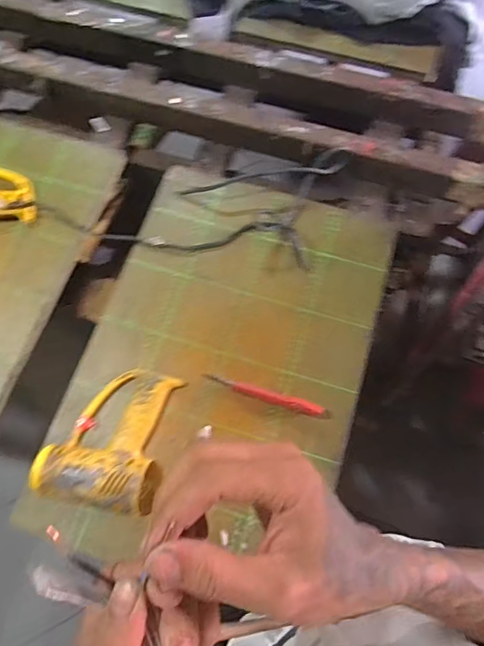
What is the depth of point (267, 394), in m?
0.606
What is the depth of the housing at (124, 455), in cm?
59.3
